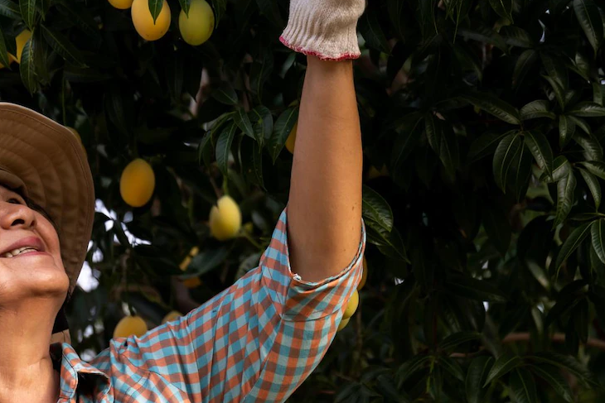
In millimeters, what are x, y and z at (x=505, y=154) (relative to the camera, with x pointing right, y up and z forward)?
(371, 87, 2254)

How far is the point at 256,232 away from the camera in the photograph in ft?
11.5

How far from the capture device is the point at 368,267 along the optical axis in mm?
2539

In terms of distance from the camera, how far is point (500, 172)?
2.25m

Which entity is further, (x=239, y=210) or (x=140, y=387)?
(x=239, y=210)

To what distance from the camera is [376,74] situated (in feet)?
9.27

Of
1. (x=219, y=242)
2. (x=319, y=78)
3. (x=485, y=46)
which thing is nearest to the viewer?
(x=319, y=78)

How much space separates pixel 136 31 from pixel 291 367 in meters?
0.93

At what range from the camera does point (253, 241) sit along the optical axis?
3.02 metres

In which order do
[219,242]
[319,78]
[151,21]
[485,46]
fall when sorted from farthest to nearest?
[219,242], [485,46], [151,21], [319,78]

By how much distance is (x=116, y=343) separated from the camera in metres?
1.99

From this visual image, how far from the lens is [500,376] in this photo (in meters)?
2.63

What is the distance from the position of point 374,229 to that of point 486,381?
471mm

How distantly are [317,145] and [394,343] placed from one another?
1137 millimetres

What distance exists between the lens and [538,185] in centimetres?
292

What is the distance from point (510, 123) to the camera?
7.61 ft

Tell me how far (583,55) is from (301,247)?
0.88 meters

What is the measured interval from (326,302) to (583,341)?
2.88 feet

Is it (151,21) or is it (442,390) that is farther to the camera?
(442,390)

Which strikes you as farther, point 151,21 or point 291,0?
point 151,21

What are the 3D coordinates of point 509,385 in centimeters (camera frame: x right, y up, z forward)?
(44, -39, 262)

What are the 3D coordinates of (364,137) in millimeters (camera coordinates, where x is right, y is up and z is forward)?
(123, 128, 2452)

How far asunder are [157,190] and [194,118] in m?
0.21
